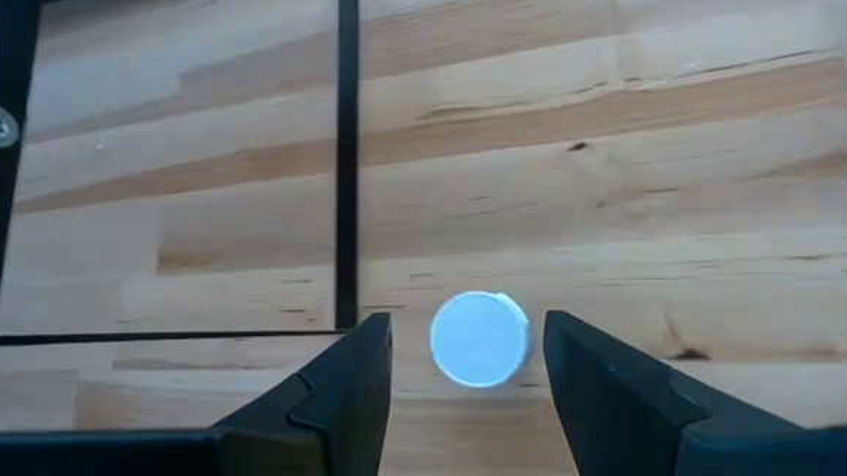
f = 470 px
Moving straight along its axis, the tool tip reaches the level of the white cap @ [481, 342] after 1.5 cm.
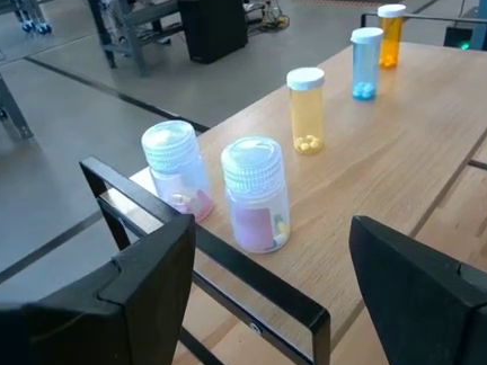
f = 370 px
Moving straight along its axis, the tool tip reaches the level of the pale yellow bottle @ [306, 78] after 17.0 cm.
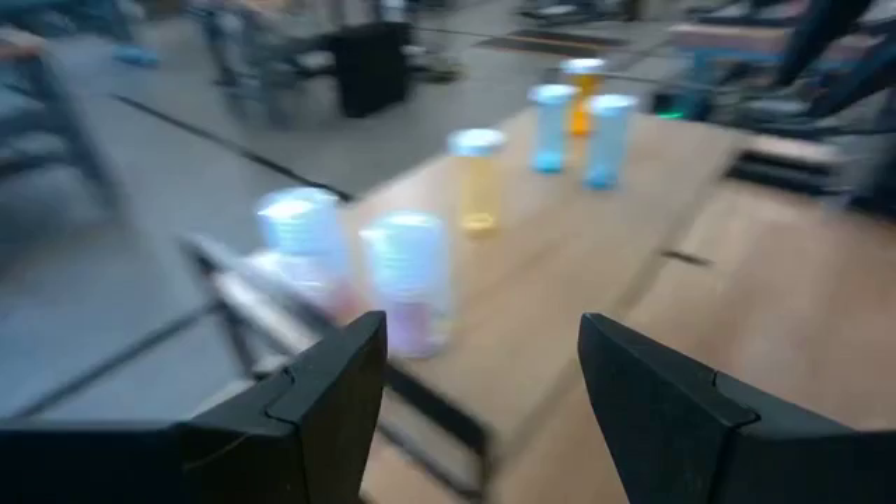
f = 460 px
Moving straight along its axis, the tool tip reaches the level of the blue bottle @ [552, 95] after 24.9 cm.
